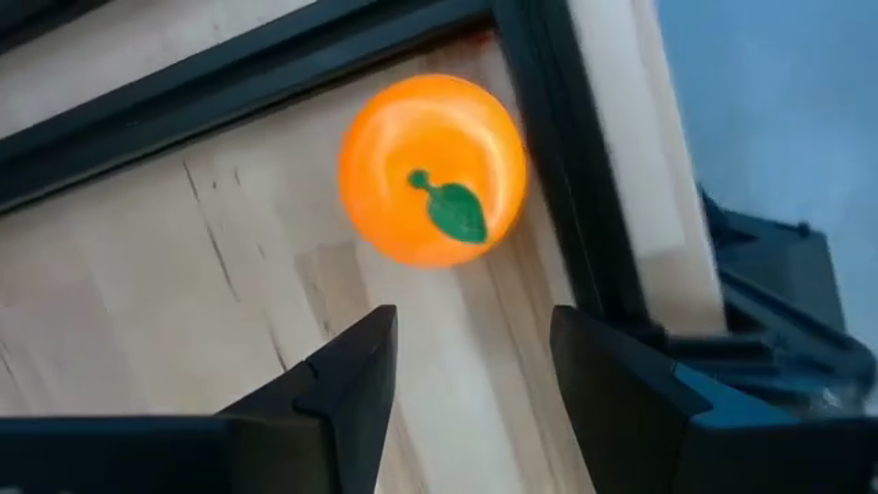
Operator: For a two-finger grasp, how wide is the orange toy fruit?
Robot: To grasp the orange toy fruit, the gripper must open about 4.8 cm.
